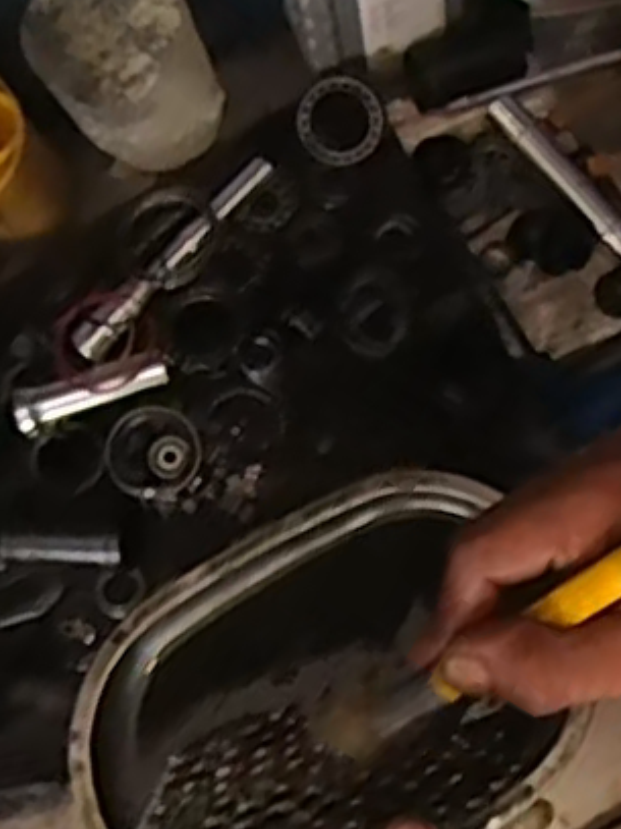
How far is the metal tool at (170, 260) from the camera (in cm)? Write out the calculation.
Edge pixels: (76, 358), (270, 164)
Actual size across the line of sight ≈ 13.0 cm
Size in pixels = √((270 - 76)² + (358 - 164)²) = 274 px
Focal length ≈ 1170 px
Depth = focal length × actual size / size in pixels = 1170 × 13.0 / 274 = 55.5 cm
